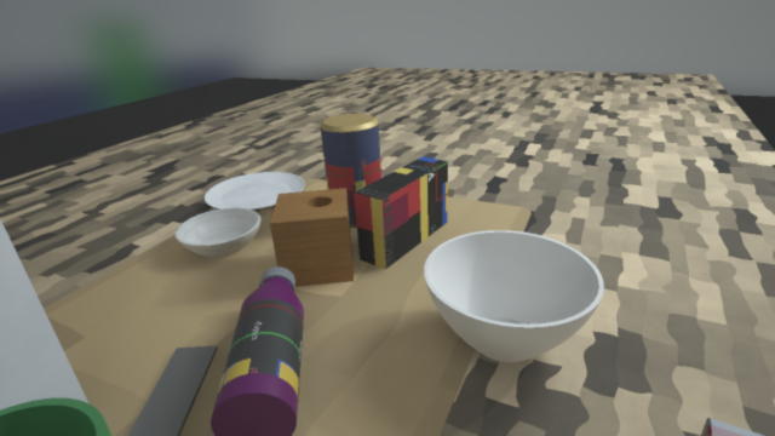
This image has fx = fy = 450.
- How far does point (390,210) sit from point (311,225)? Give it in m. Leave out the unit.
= 0.077
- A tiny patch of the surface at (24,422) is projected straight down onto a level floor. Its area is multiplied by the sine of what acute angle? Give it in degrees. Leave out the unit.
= 0
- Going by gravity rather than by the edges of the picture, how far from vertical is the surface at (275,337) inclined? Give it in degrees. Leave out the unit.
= 63
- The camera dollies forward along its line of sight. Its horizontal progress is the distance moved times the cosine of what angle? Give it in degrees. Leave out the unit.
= 26
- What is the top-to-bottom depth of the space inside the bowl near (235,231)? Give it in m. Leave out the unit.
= 0.022
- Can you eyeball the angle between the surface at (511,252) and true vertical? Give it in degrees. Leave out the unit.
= 22
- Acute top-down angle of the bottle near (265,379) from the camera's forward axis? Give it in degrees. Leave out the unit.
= 6
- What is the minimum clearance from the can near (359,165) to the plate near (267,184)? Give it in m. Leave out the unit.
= 0.068
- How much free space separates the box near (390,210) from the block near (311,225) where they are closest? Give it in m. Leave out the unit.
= 0.007
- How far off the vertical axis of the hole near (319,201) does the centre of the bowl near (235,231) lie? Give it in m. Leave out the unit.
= 0.132
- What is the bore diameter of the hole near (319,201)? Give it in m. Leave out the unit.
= 0.025
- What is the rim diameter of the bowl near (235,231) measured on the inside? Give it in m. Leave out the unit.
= 0.084
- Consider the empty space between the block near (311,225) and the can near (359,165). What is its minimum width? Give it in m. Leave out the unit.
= 0.042
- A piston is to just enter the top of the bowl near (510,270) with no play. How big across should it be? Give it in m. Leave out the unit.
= 0.118
